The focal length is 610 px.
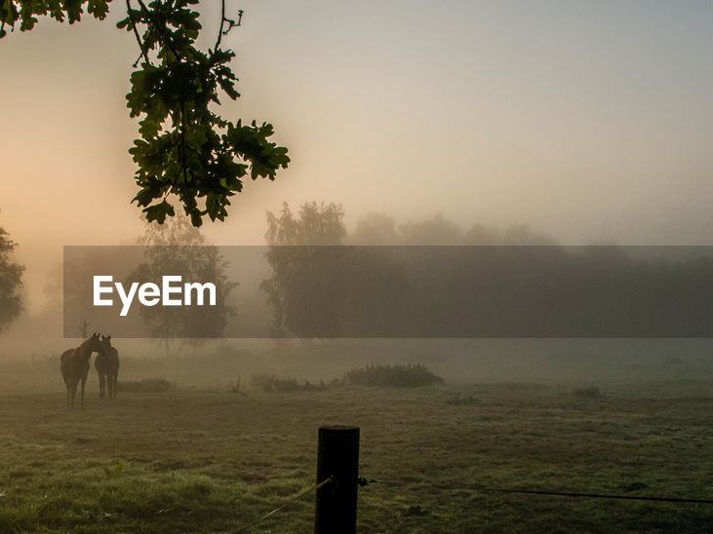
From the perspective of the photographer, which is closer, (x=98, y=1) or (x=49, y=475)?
(x=98, y=1)

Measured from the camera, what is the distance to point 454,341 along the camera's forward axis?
221ft

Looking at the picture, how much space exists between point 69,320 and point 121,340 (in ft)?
20.8

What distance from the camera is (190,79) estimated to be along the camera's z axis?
388cm

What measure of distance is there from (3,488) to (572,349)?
196 ft

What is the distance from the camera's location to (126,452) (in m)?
12.0

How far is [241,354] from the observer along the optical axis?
5216 cm

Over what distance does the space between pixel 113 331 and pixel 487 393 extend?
43967 mm

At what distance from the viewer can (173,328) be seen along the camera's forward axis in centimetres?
4598

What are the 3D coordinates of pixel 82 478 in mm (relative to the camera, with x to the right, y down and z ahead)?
(-4484, 3495, 9237)

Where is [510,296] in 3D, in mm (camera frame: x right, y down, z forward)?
(15159, 3140, 65167)

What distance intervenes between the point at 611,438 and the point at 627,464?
116 inches

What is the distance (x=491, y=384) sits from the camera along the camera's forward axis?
30445mm

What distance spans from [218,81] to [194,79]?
0.16 meters

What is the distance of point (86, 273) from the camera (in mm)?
58634

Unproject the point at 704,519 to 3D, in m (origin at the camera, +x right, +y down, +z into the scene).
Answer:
(4.75, 3.54, 9.28)

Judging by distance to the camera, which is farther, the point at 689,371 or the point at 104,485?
the point at 689,371

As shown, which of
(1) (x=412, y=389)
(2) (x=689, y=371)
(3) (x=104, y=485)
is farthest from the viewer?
(2) (x=689, y=371)

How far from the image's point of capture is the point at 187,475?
999 cm

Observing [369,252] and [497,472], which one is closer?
[497,472]

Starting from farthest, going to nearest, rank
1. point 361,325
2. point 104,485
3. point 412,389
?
point 361,325 > point 412,389 > point 104,485

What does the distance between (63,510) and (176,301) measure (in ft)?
125

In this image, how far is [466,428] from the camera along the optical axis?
645 inches
